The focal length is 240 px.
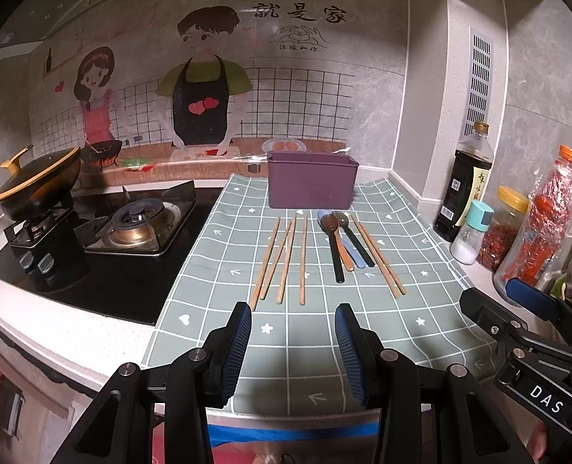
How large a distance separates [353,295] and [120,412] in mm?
307

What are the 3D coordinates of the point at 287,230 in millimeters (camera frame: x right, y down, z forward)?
(3, -3, 442)

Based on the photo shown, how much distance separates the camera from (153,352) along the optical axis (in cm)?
21.0

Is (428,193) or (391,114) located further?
(391,114)

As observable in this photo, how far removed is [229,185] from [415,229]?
44.5 cm

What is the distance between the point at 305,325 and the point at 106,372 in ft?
0.821

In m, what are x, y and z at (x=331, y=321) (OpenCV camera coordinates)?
(0.055, 0.108, 0.276)

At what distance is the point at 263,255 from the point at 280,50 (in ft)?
1.668

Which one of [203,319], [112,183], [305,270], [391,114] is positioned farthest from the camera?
[112,183]

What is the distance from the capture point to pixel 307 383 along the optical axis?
0.193 m

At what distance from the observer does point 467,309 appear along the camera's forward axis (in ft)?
0.380

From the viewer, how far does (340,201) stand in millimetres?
517

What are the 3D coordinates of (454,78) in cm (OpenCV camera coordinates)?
(34.5, -32.7, 33.5)

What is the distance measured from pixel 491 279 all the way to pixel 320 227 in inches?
14.48

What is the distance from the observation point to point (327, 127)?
60.0 centimetres

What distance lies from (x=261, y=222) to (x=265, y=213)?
0.107 feet

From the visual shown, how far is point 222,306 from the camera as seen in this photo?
0.289 metres

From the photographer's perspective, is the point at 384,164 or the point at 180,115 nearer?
the point at 180,115

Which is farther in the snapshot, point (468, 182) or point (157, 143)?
point (157, 143)

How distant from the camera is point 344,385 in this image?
190mm

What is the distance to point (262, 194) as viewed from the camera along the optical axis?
0.584 m

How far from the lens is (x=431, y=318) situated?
271 mm

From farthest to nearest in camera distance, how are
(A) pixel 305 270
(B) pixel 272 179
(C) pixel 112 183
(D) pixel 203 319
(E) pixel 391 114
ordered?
(C) pixel 112 183
(E) pixel 391 114
(B) pixel 272 179
(A) pixel 305 270
(D) pixel 203 319
